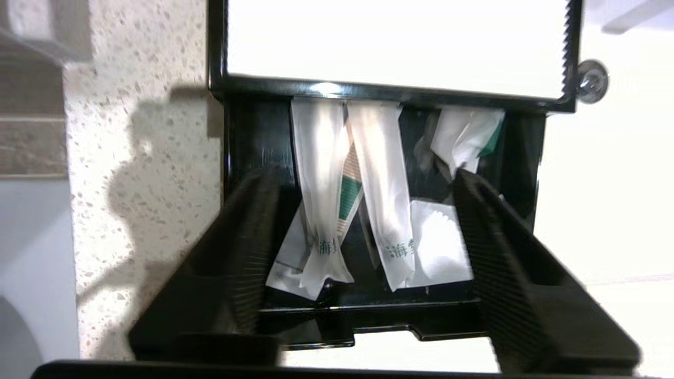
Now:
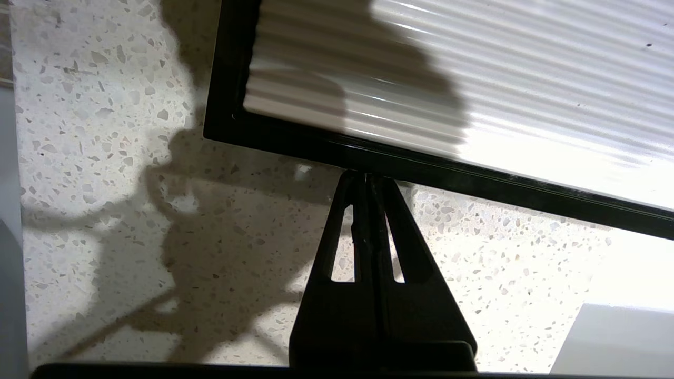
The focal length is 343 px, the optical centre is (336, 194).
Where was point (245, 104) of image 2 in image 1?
[227, 70]
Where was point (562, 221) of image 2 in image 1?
[462, 147]
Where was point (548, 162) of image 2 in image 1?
[404, 75]
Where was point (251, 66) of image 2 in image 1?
[227, 50]
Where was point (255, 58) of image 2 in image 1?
[228, 45]
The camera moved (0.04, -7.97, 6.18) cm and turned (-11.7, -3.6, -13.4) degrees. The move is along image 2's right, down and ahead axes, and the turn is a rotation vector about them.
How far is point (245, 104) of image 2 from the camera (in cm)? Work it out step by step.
In image 1: (227, 70)
Lens distortion: small
Corrected for the turn = (227, 70) rotated by (11.7, 3.6, 13.4) degrees = (283, -36)
Shift in y = -36 - 104 = -140 px
Pixels from centre = -36 - 194 = -230 px
Depth = (focal length · move down - pixels from centre · move ahead) / shift = (343 · (-7.97) - (-230) · 6.18) / (-140) = (-2733.71 - (-1421.4)) / (-140) = -1312.31 / (-140) = 9.4 cm
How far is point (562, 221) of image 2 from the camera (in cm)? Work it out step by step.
In image 1: (462, 147)
Lens distortion: small
Corrected for the turn = (462, 147) rotated by (11.7, 3.6, 13.4) degrees = (509, 107)
Shift in y = 107 - 221 = -114 px
Pixels from centre = 107 - 194 = -87 px
Depth = (focal length · move down - pixels from centre · move ahead) / shift = (343 · (-7.97) - (-87) · 6.18) / (-114) = (-2733.71 - (-537.66)) / (-114) = -2196.05 / (-114) = 19.3 cm
